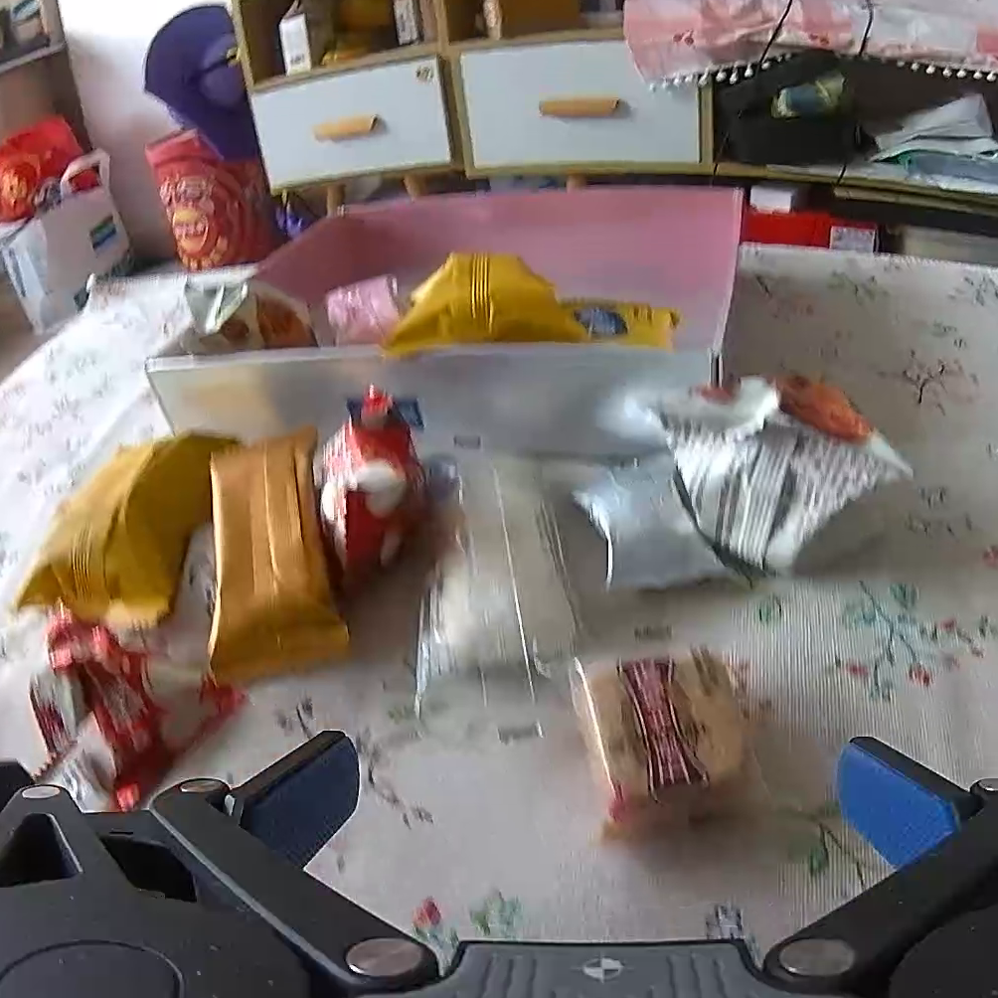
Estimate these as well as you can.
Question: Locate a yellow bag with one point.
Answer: [126, 510]

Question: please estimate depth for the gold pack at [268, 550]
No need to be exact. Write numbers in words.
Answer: Two hundred six millimetres.

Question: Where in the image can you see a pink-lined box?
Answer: [455, 399]

